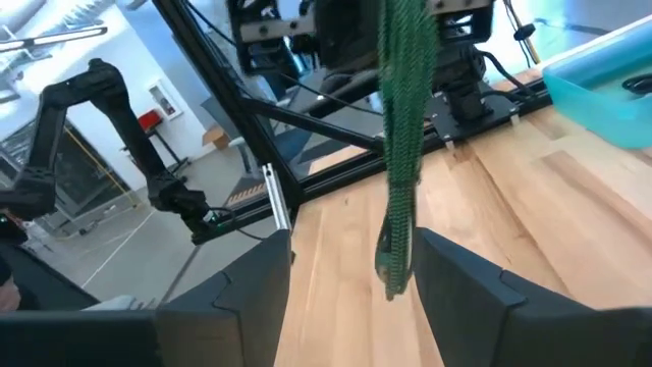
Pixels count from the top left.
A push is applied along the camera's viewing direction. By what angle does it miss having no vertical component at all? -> 26°.
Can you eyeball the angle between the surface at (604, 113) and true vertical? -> 4°.
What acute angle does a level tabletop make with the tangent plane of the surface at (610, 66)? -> 78°.
